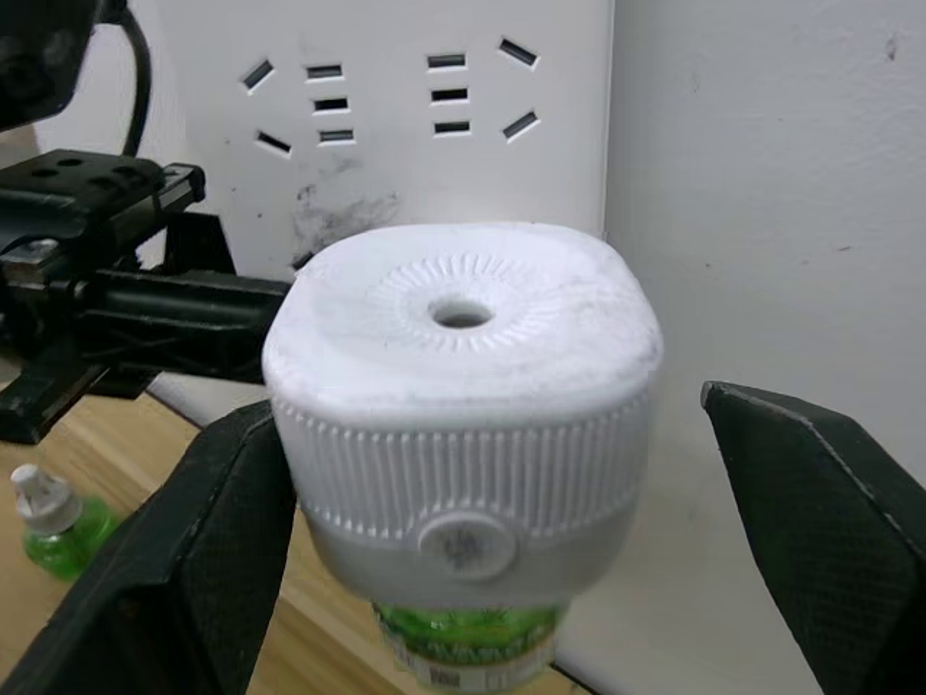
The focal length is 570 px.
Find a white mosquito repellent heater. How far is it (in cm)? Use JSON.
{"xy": [460, 364], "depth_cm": 7.1}
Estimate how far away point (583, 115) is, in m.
0.122
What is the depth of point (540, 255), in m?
0.097
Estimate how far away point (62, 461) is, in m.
0.368
